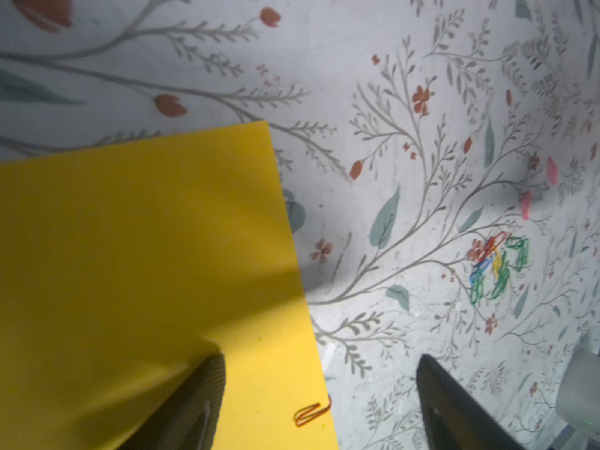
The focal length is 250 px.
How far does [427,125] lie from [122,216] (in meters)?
0.138

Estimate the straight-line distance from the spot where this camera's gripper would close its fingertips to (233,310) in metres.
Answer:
0.038

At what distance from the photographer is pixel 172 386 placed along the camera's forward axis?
9.4cm

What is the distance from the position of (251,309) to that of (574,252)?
0.362m

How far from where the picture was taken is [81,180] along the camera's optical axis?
7.4 cm

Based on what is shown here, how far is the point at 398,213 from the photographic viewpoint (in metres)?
0.130

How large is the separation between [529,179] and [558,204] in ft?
0.240

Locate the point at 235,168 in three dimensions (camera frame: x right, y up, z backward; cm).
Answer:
(-2.2, 1.8, -9.0)

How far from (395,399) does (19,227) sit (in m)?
0.189

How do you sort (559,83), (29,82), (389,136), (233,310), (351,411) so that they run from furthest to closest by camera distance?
(559,83), (351,411), (389,136), (233,310), (29,82)

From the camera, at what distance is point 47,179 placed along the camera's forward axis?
71 mm

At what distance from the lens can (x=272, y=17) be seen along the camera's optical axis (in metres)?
0.088

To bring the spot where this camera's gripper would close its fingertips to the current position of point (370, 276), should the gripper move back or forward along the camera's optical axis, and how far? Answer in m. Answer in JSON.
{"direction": "forward", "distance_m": 0.034}

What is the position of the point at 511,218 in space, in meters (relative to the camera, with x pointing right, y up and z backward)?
(0.164, 0.005, -0.184)

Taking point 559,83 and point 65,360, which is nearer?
point 65,360

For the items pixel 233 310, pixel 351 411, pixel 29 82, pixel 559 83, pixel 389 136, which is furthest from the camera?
pixel 559 83

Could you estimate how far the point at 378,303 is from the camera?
0.442ft

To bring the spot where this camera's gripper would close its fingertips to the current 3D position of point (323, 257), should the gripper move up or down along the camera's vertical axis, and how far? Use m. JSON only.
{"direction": "up", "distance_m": 0.037}

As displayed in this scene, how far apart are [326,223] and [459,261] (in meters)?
0.111

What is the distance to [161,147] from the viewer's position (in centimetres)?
8.1

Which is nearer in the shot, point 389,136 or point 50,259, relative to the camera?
point 50,259

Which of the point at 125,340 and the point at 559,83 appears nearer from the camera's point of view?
the point at 125,340

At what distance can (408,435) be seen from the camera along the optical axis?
0.170m

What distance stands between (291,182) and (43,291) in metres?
0.079

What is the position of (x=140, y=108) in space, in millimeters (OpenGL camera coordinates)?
(-46, 32, -77)

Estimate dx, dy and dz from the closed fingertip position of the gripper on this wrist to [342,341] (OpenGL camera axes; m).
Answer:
(0.015, -0.005, -0.032)

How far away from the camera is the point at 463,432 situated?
63 mm
